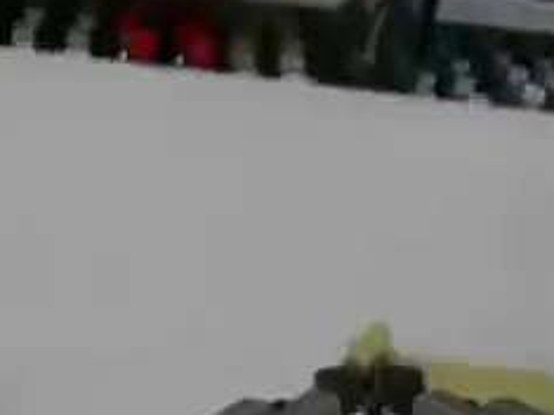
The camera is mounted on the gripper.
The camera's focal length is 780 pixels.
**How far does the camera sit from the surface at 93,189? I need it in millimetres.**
Around 373 millimetres.

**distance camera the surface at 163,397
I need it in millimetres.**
Around 272 millimetres.

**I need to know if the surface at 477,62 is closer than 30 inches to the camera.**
No.

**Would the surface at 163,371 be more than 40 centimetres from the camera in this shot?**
No.

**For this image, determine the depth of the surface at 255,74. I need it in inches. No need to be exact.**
Around 43 inches.

